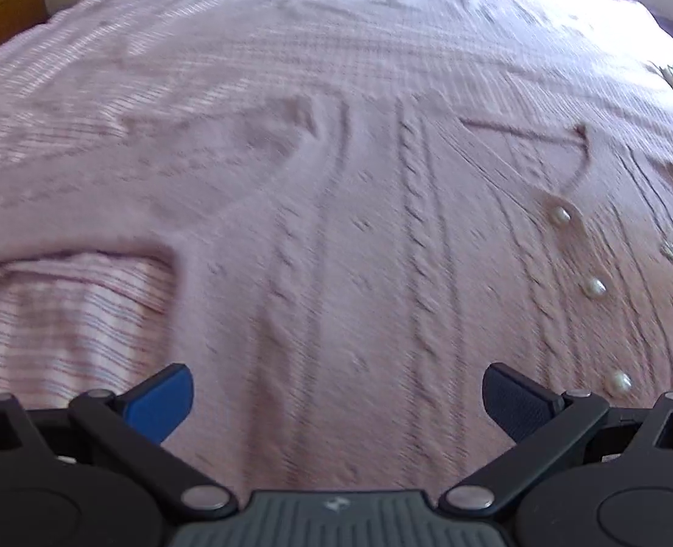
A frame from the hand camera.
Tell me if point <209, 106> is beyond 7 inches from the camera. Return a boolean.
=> true
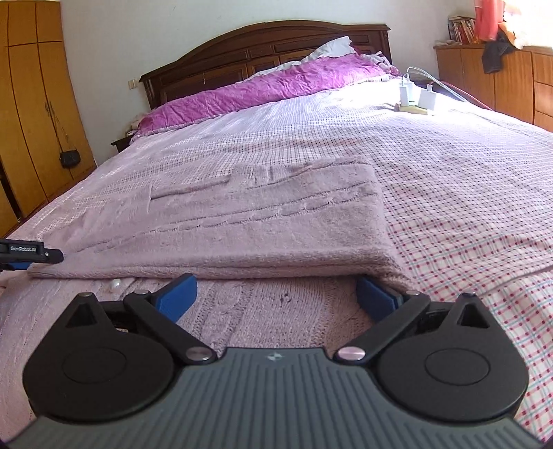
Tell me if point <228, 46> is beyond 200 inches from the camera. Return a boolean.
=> false
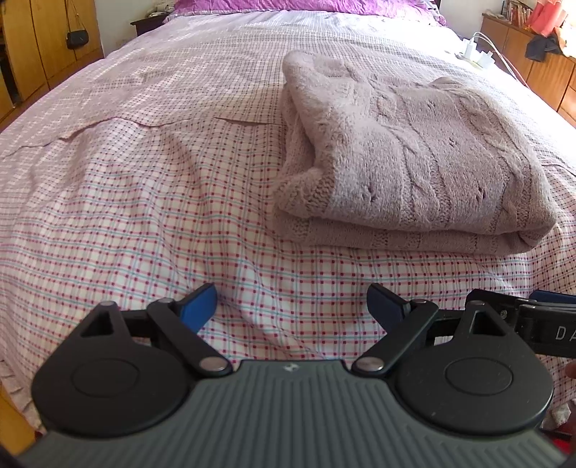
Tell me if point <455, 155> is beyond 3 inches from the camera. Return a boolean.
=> true
